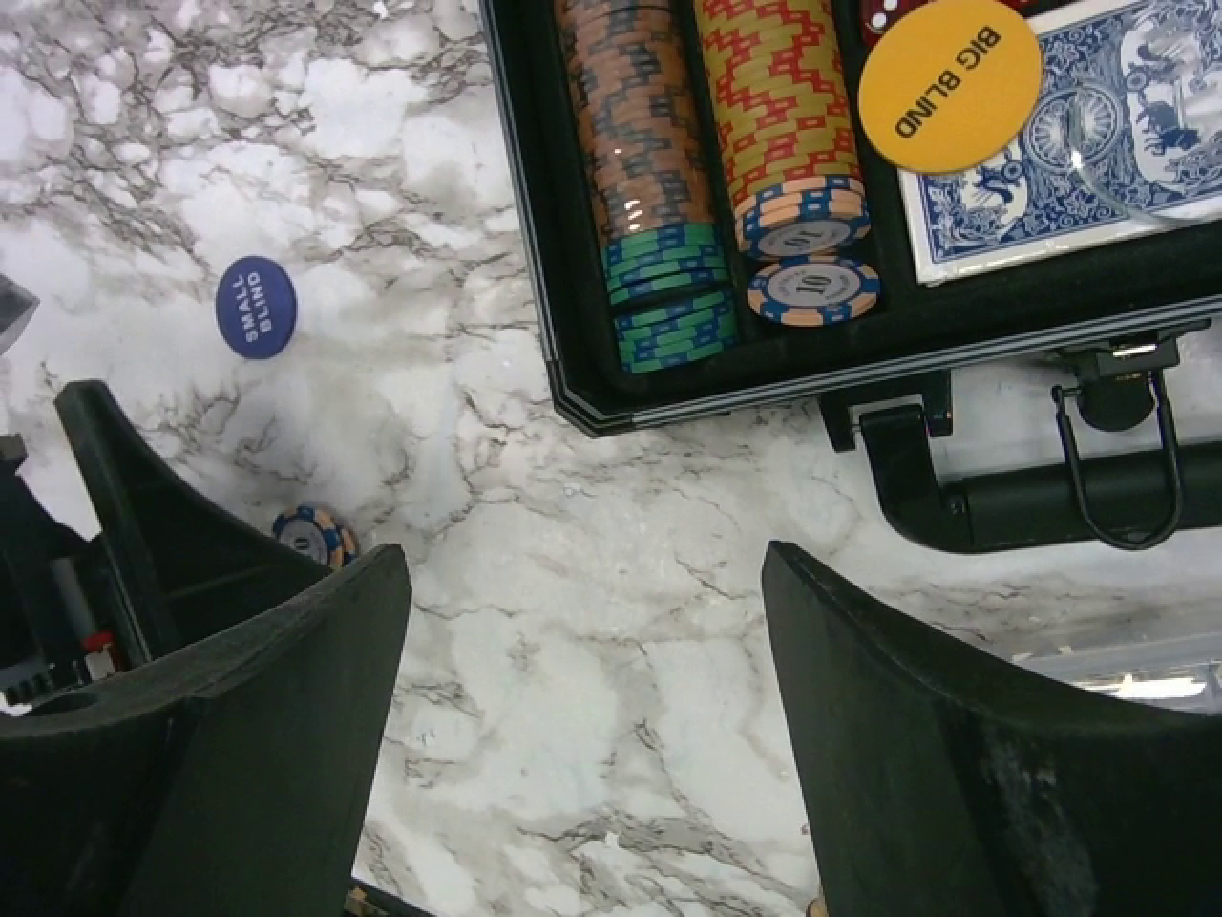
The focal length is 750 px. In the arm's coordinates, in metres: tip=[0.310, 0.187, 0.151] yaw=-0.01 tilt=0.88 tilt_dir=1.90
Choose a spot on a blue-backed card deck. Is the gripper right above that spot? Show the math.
Blue-backed card deck: at (1135, 65)
Where the gripper would land: (740, 493)
Gap right in the picture ≈ 0.113 m
Gap up in the picture ≈ 0.118 m
Picture right, in the arm's axes = (cos(yaw), sin(yaw)) = (cos(-0.01), sin(-0.01)) = (1.000, -0.010)
Picture up, in the arm's axes = (-sin(yaw), cos(yaw)) = (0.010, 1.000)
Move = gap right × picture right + gap up × picture up = 0.113 × (1.000, -0.010) + 0.118 × (0.010, 1.000) = (0.114, 0.117) m
Goal = tip + move = (0.310, 0.187) + (0.114, 0.117) = (0.424, 0.304) m
Distance to move = √(0.114² + 0.117²) = 0.163 m
Lined up (within 0.02 m)? 0.163 ≥ 0.02, so no
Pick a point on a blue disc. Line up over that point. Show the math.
Blue disc: at (256, 297)
Where the gripper would land: (740, 493)
Gap right in the picture ≈ -0.225 m
Gap up in the picture ≈ 0.088 m
Picture right, in the arm's axes = (cos(yaw), sin(yaw)) = (cos(-0.01), sin(-0.01)) = (1.000, -0.010)
Picture up, in the arm's axes = (-sin(yaw), cos(yaw)) = (0.010, 1.000)
Move = gap right × picture right + gap up × picture up = -0.225 × (1.000, -0.010) + 0.088 × (0.010, 1.000) = (-0.224, 0.090) m
Goal = tip + move = (0.310, 0.187) + (-0.224, 0.090) = (0.086, 0.277) m
Distance to move = √((-0.224)² + 0.090²) = 0.241 m
Lined up before the move (within 0.02 m)? 0.241 ≥ 0.02, so no
